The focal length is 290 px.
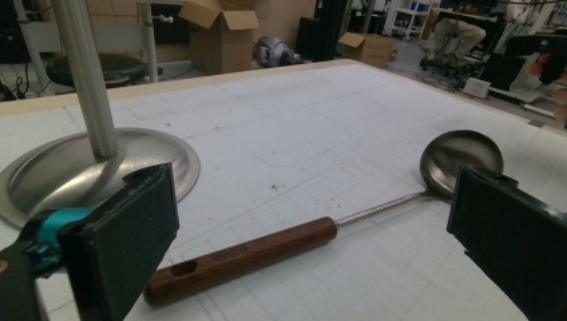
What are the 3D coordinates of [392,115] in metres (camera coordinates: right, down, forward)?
(0.168, -0.070, 0.449)

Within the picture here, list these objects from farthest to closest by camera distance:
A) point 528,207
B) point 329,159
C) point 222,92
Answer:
point 222,92, point 329,159, point 528,207

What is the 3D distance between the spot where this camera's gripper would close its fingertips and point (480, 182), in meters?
0.06

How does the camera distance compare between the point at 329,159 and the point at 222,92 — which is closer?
the point at 329,159

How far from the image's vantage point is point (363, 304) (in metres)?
0.18

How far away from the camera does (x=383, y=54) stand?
132.79 inches

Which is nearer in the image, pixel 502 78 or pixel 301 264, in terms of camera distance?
pixel 301 264

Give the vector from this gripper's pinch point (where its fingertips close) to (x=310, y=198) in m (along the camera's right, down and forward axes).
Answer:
(0.014, 0.026, 0.140)

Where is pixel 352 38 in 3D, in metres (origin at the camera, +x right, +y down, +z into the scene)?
(0.758, -1.355, 3.199)

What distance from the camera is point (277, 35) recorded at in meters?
3.38

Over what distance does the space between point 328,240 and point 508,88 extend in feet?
13.95

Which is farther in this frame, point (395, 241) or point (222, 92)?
point (222, 92)

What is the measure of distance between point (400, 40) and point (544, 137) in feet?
17.04

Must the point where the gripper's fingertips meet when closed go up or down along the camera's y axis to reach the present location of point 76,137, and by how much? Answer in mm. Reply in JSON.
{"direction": "up", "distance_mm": 29}

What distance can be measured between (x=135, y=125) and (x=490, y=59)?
4281mm

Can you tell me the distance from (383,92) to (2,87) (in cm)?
159.7

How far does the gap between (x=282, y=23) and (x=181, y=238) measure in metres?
3.56

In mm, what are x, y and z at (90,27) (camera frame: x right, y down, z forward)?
(-129, -89, 192)

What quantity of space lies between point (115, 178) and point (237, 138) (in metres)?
0.13

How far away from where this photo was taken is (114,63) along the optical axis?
106.5 centimetres

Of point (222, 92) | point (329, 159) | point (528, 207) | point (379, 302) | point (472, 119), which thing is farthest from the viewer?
point (472, 119)

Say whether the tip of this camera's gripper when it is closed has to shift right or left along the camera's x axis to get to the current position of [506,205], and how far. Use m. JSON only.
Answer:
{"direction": "right", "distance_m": 0.045}

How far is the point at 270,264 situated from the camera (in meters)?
0.19

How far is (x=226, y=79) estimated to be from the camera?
1.587 ft

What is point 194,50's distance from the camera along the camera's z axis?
2.55 meters

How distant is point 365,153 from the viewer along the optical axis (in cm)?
33.6

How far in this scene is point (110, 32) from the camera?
1.76m
